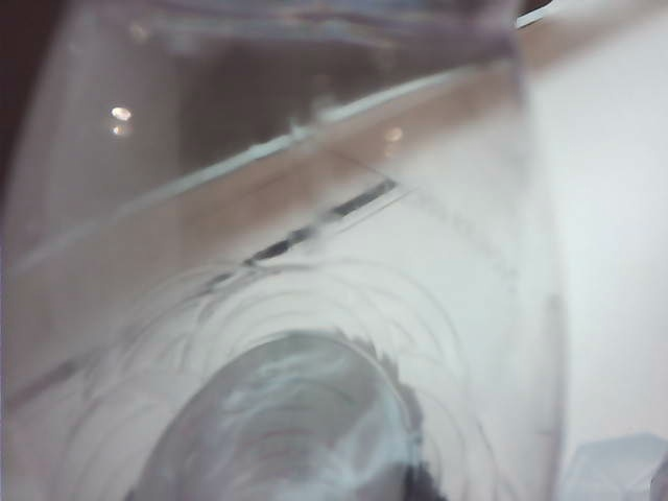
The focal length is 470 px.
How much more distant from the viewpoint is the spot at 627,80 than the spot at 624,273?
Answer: About 18.9 centimetres
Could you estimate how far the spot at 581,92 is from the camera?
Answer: About 48.5 centimetres
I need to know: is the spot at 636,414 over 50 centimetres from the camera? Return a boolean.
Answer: False
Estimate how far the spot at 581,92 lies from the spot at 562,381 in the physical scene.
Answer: About 35.2 centimetres
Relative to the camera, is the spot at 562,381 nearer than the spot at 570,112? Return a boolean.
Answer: True
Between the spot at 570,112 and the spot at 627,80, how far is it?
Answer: About 9.2 centimetres
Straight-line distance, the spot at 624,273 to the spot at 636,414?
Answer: About 10.0 centimetres
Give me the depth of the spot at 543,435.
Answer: About 23.1 centimetres
